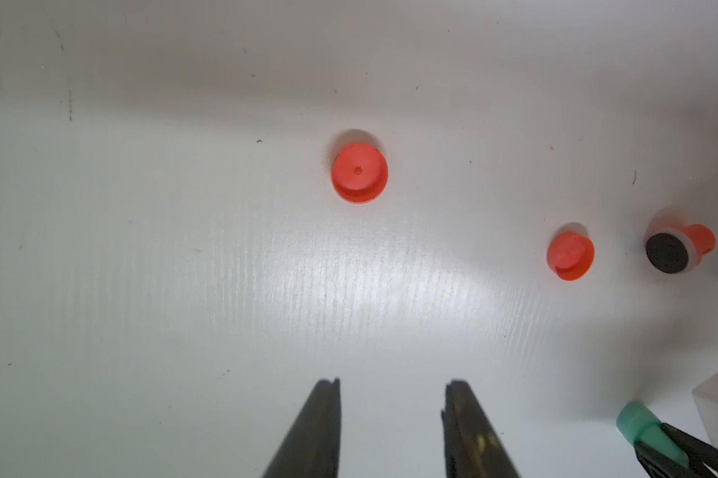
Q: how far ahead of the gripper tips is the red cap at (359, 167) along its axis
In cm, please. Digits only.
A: 9.7
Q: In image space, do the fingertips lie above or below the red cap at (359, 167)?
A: below
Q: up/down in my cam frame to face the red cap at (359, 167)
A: up
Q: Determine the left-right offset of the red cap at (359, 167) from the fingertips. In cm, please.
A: left 1.6
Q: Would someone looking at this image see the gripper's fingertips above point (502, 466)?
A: yes
